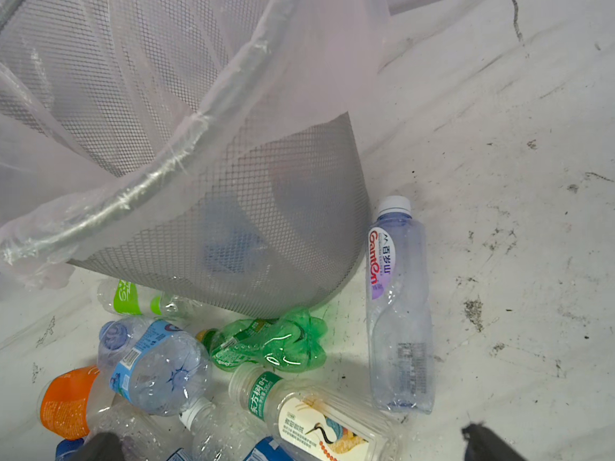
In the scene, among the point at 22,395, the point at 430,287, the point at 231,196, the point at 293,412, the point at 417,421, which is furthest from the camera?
the point at 22,395

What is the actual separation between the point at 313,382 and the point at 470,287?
169mm

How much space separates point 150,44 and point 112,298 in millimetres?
275

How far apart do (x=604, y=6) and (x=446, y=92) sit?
0.171m

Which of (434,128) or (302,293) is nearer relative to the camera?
(302,293)

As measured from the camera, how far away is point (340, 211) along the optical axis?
31.2 centimetres

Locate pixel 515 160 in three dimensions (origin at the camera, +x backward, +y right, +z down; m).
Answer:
(-0.378, 0.208, -0.066)

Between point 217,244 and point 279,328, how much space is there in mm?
140

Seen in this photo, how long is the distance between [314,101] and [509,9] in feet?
1.323

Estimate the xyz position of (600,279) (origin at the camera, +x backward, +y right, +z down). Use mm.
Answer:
(-316, 245, 39)

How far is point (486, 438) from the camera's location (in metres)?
0.086

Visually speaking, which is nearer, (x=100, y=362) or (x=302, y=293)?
(x=302, y=293)

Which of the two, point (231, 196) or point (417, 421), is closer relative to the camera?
point (231, 196)

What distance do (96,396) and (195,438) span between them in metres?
0.131

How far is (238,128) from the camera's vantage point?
14.5 centimetres

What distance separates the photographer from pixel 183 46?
1.140 ft

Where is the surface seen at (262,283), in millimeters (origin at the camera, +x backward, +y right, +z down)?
(-288, -37, 40)

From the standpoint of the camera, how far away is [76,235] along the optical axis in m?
0.143

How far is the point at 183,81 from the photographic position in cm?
36.8

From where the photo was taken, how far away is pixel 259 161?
200 millimetres

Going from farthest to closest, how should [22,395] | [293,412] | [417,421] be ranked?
[22,395], [417,421], [293,412]

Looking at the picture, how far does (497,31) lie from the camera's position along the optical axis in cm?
44.1

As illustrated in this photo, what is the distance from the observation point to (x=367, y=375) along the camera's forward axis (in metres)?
0.349
